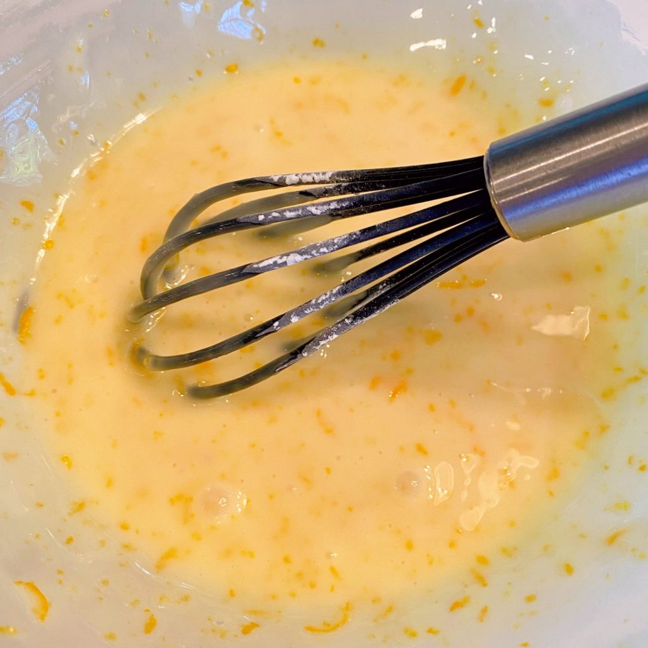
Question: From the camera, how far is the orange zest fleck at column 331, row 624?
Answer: 27.1cm

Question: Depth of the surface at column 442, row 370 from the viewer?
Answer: 28.9cm

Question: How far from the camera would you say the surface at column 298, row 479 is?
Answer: 28.0cm

